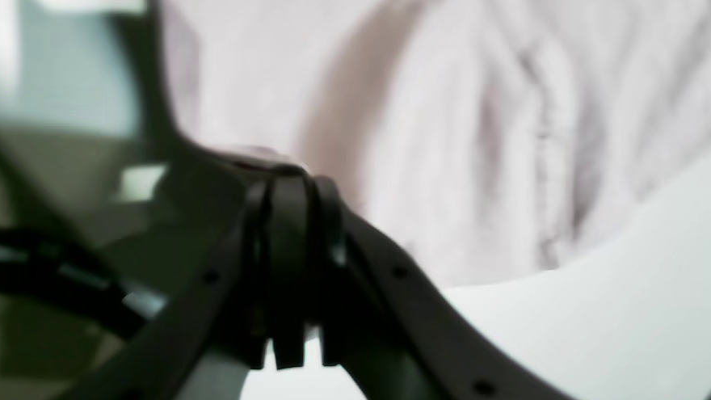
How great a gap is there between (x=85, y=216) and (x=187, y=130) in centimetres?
3.7

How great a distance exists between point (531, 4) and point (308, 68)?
3.86 inches

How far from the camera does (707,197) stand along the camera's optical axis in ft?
1.163

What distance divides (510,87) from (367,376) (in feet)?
0.468

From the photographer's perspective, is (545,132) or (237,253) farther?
(545,132)

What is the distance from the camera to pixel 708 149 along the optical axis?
323 millimetres

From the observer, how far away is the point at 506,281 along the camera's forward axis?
0.233m

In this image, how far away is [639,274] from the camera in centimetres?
33.1

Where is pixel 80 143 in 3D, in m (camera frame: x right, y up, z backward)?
(-0.072, 0.015, -0.109)

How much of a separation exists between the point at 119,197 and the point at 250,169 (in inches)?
1.51

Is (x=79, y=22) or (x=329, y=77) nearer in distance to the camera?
(x=79, y=22)

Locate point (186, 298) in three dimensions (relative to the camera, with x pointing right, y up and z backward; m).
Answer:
(-0.029, -0.017, -0.073)

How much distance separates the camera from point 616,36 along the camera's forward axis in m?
0.218

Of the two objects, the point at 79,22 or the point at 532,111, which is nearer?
the point at 79,22

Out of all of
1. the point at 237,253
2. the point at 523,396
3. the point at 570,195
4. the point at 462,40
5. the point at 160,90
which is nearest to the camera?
the point at 523,396

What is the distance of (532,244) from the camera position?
0.233 meters

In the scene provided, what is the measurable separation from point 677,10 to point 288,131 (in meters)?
0.215

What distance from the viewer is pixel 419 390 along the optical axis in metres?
0.063

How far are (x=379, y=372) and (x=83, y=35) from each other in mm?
104

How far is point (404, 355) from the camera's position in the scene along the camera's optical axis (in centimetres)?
6.7

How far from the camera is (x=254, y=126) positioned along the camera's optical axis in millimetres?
136

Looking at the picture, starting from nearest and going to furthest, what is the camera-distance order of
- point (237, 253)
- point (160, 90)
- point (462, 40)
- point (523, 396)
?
point (523, 396)
point (237, 253)
point (160, 90)
point (462, 40)

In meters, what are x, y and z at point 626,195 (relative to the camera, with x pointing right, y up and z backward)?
(0.154, 0.002, -0.273)
